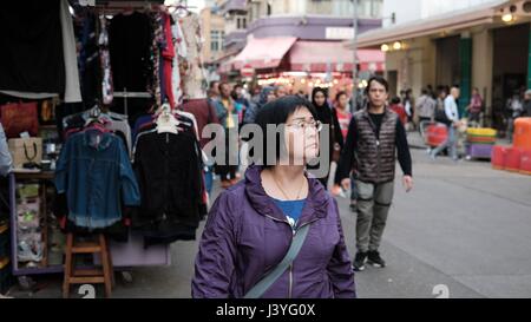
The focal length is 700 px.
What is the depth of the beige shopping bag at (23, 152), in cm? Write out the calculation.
Endpoints: (8, 148), (42, 148)
Real size: about 31.5 cm
Size in pixels = 42 - 8 = 34 px
Depth = focal length * real size / size in pixels = 700 * 31.5 / 34 = 648.5 cm
